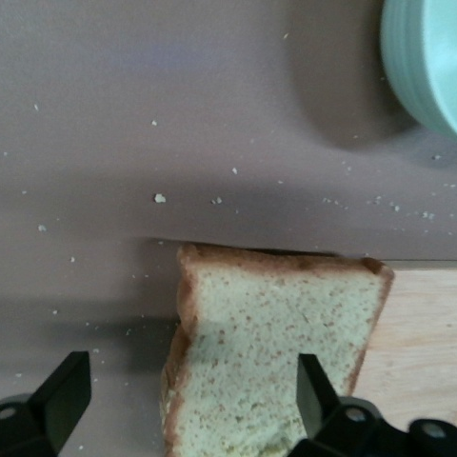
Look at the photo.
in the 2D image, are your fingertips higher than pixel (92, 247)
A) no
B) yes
A
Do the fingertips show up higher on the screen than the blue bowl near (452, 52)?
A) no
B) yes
A
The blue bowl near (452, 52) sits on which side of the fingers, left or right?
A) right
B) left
A
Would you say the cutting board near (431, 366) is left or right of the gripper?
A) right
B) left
A
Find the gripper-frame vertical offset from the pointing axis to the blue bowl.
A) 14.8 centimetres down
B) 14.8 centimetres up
B
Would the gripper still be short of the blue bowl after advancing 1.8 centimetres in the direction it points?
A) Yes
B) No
A
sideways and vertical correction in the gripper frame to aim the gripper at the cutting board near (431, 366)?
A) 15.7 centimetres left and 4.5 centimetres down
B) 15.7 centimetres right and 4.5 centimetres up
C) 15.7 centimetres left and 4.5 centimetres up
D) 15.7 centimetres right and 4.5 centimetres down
D
